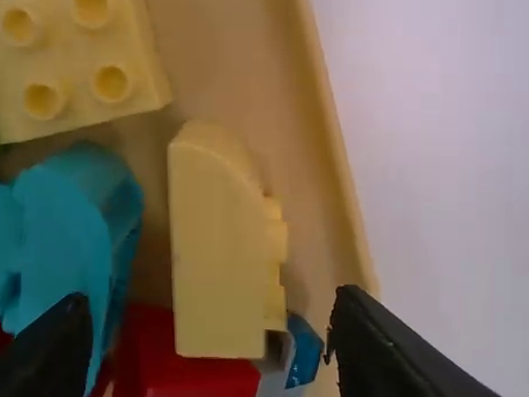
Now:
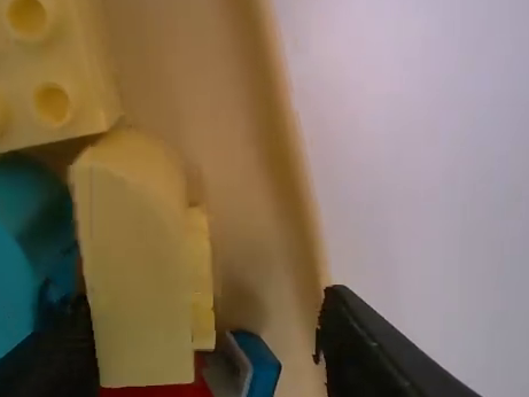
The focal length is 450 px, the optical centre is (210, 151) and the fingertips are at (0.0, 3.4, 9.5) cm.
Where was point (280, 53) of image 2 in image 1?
[319, 43]
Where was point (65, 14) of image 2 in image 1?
[124, 3]
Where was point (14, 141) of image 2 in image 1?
[79, 119]
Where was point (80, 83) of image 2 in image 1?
[136, 65]
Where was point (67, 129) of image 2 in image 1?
[125, 106]
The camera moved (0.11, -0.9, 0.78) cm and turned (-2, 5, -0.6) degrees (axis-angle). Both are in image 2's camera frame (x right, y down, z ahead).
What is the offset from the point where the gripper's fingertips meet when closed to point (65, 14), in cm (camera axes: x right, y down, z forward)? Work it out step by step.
Same point in image 1: (124, 3)
Lens distortion: small
Without the rotation = (124, 3) rotated by (2, -5, 0.6) degrees = (83, -19)
Shift in y = -19 - 14 = -33 px
Pixels from centre = -19 - 151 = -170 px
Depth = (focal length × move down - pixels from centre × move ahead) / shift = (450 × (-0.9) - (-170) × 0.78) / (-33) = (-405 - (-132.6)) / (-33) = -272.4 / (-33) = 8.3 cm
Right of the camera = (x - centre x) × depth / focal length = (65 - 210) × 8.3 / 450 = -2.7 cm
Down from the camera = (y - centre y) × depth / focal length = (14 - 151) × 8.3 / 450 = -2.5 cm
From the fingertips = (right, down, depth) - fingertips = (-2.7, -2.5, 8.3) - (0.0, 3.4, 9.5) = (-2.7, -5.9, -1.2) cm
Between the fingers? no
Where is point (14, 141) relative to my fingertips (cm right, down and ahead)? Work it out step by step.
Same point in image 1: (79, 119)
Lens distortion: small
Without the rotation = (79, 119) rotated by (2, -5, 0.6) degrees = (35, 100)
Shift in y = 100 - 141 = -41 px
Pixels from centre = 100 - 151 = -51 px
Depth = (focal length × move down - pixels from centre × move ahead) / shift = (450 × (-0.9) - (-51) × 0.78) / (-41) = (-405 - (-39.78)) / (-41) = -365.22 / (-41) = 8.9 cm
Right of the camera = (x - centre x) × depth / focal length = (14 - 210) × 8.9 / 450 = -3.9 cm
Down from the camera = (y - centre y) × depth / focal length = (141 - 151) × 8.9 / 450 = -0.2 cm
From the fingertips = (right, down, depth) - fingertips = (-3.9, -0.2, 8.9) - (0.0, 3.4, 9.5) = (-3.9, -3.6, -0.6) cm
Between the fingers? no
